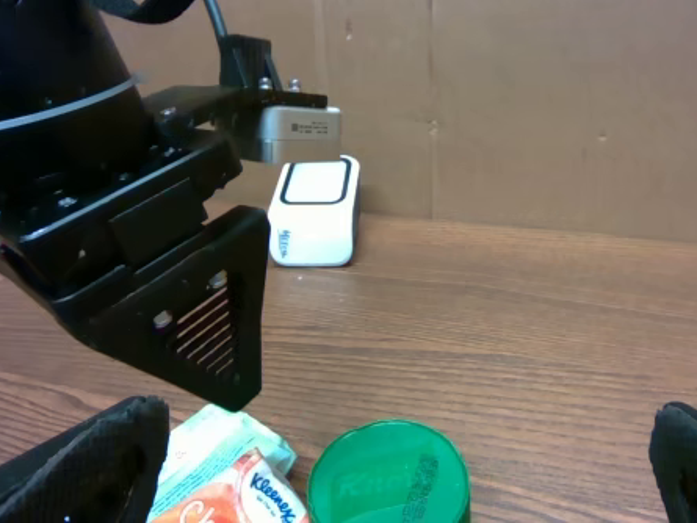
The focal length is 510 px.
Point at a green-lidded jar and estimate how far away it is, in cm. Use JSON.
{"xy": [389, 475], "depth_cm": 20.8}
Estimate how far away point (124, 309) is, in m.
0.143
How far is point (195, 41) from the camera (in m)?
0.663
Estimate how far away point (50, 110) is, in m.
0.137
